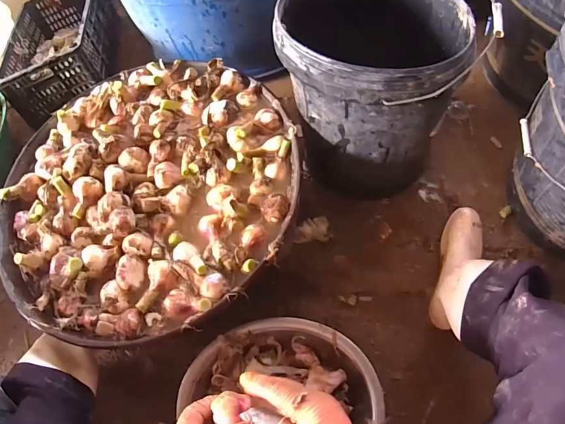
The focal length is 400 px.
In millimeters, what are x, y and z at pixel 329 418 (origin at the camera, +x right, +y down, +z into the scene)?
(46, 193, 340)

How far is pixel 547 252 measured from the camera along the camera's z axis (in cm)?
71.0

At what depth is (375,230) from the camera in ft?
2.608

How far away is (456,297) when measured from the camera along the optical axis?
0.586 meters

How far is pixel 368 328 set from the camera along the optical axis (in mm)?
716

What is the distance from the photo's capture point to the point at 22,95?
0.947 meters

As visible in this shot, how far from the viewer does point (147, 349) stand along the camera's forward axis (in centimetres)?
72.2

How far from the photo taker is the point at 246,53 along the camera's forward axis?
884 millimetres

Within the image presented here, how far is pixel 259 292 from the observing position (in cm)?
75.9

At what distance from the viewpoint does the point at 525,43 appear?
735 millimetres
